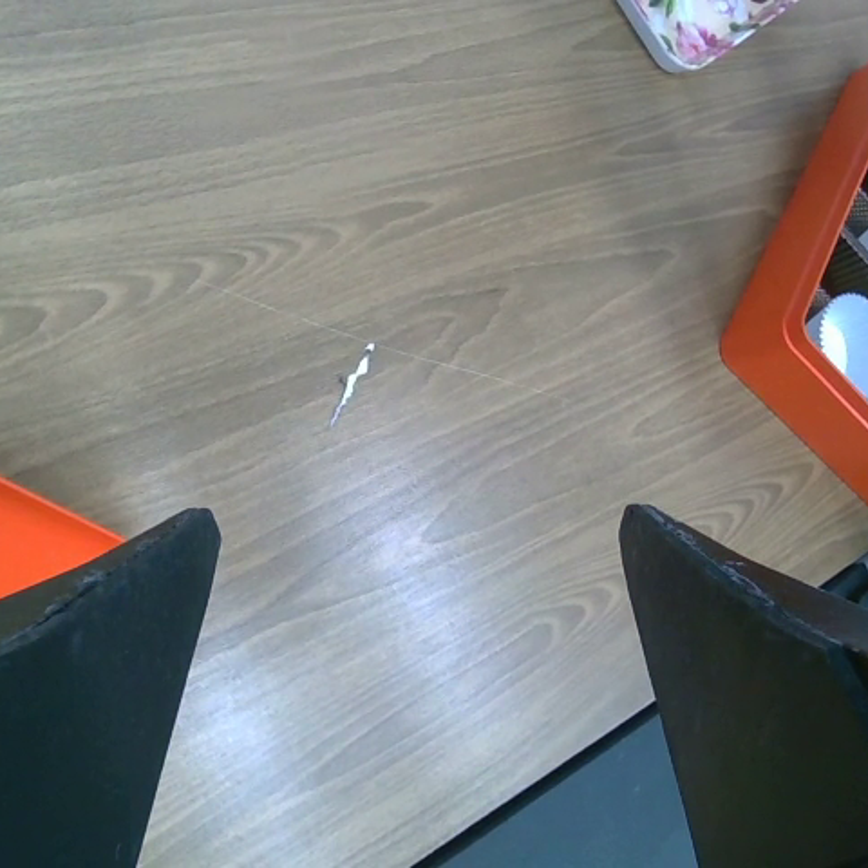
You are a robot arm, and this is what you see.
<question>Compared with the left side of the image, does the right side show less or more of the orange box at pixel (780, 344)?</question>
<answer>more</answer>
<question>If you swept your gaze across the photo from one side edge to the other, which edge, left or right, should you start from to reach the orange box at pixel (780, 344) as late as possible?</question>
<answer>left</answer>
